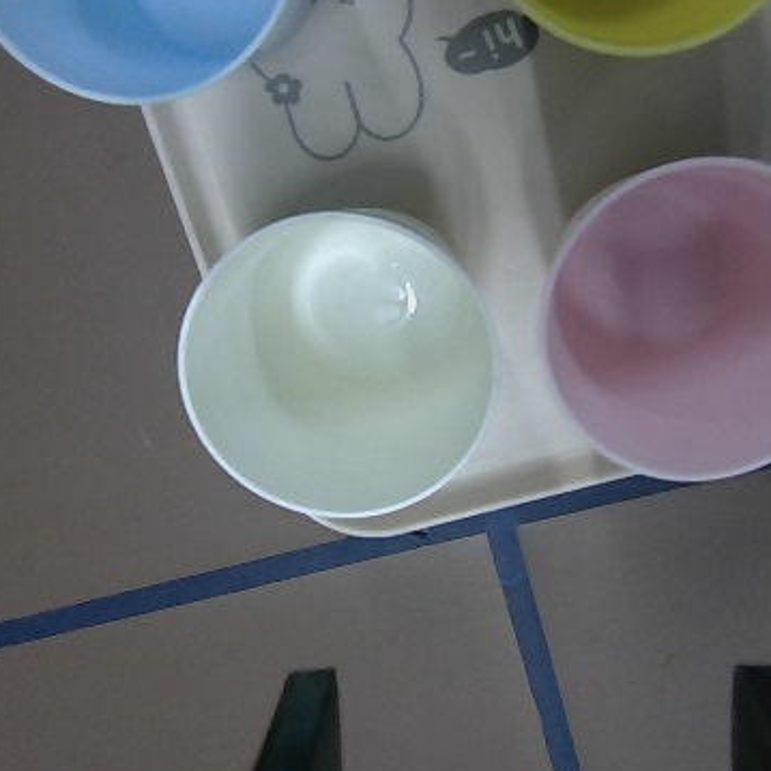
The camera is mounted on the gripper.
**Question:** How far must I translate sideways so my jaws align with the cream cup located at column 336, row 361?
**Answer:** Probably 53 mm left.

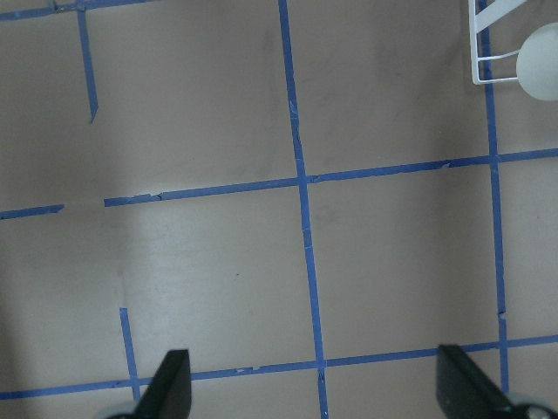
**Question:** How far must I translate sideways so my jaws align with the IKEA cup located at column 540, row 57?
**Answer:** Probably 233 mm right.

